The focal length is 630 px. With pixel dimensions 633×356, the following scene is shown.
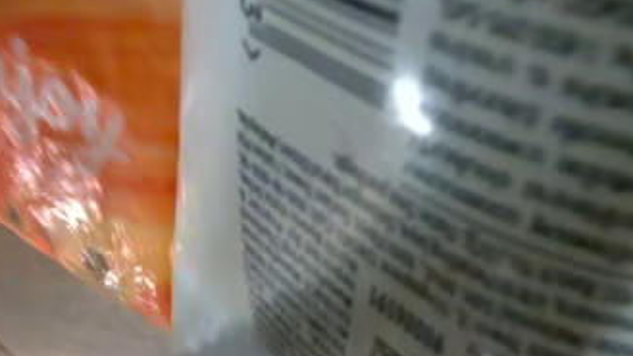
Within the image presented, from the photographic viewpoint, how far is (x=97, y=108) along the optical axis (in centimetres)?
8.7

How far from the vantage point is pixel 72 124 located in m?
0.090

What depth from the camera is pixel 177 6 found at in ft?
0.259

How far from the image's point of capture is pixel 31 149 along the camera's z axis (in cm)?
9.5

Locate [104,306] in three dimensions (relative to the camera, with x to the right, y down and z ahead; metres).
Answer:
(-0.051, 0.031, 0.149)

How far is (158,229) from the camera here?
0.305 ft

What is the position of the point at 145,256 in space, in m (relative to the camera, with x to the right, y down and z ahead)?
(-0.026, 0.012, 0.096)

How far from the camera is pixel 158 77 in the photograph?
0.272 feet

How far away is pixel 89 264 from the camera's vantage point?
101 mm

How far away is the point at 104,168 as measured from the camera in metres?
0.091

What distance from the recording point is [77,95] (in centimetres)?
8.8
